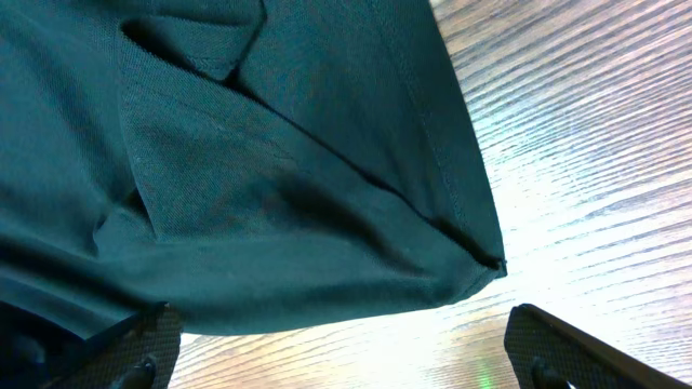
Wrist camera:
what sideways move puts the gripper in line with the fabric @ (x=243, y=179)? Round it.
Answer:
0.05 m to the left
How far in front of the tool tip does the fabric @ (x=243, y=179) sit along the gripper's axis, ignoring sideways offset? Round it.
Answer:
0.10 m
